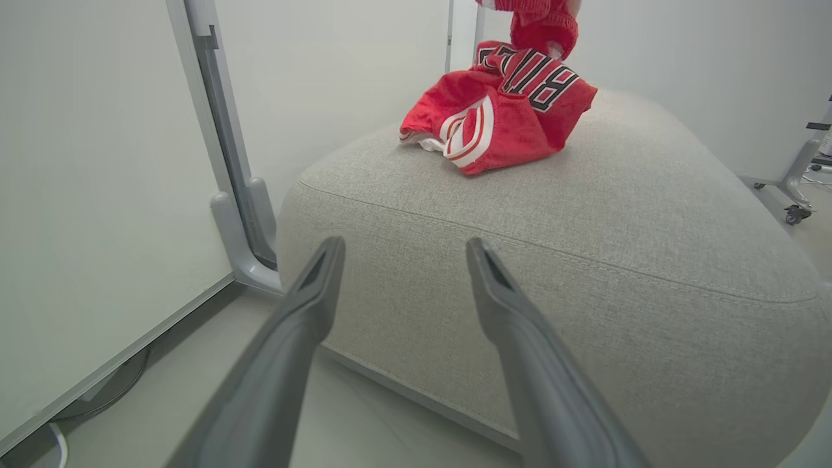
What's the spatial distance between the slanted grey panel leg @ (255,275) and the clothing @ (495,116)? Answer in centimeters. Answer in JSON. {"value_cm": 55.6}
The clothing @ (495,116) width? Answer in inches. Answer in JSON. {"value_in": 6.3}
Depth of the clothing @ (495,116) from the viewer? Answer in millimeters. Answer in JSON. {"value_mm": 326}
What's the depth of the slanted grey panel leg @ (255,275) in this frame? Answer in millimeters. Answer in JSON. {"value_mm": 640}
